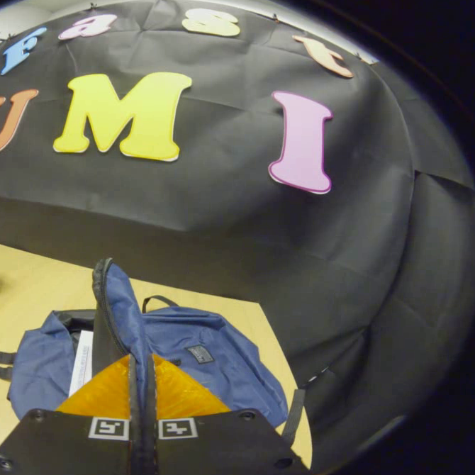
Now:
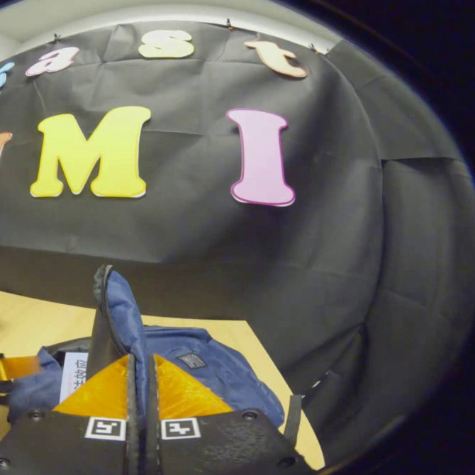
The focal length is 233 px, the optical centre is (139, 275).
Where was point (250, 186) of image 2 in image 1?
[288, 167]
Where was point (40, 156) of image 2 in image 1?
[67, 112]
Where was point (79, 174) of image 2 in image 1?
[109, 132]
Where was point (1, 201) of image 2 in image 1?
[20, 155]
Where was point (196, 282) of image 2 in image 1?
[217, 257]
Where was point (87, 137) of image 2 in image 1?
[121, 97]
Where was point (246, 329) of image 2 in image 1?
[259, 313]
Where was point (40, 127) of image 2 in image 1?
[70, 84]
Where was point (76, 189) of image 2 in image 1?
[103, 147]
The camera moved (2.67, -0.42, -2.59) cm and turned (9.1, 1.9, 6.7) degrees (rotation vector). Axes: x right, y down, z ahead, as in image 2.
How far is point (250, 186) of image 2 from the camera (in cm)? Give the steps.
Same point in image 1: (288, 167)
Lens distortion: too large to triangulate
Estimated depth: about 46.7 cm
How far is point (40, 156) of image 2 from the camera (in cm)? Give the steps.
Same point in image 1: (67, 112)
Lens distortion: too large to triangulate
Estimated depth: about 56.0 cm
